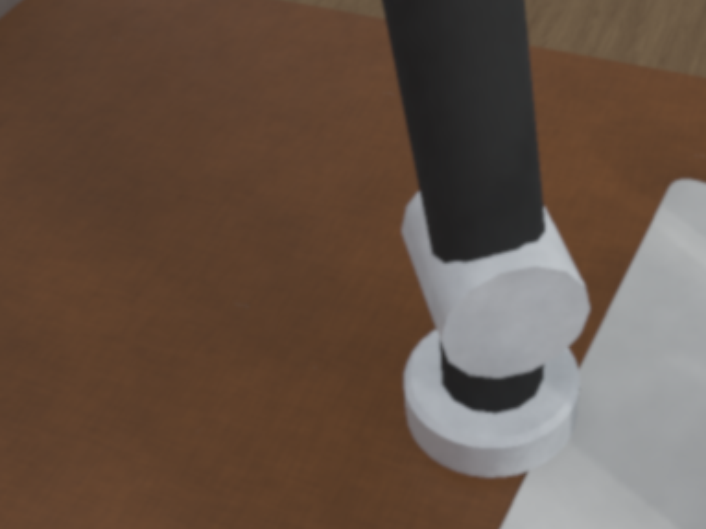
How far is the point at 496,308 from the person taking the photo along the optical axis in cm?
54.3

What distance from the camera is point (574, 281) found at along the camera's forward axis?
0.54m

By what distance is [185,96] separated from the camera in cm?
93.5

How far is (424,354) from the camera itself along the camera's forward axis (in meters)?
0.66

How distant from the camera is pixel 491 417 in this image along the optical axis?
0.62 meters

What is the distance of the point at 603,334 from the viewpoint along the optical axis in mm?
703

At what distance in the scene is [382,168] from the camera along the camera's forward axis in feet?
2.78

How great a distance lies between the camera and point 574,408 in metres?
0.63

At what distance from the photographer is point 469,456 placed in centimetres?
61.7
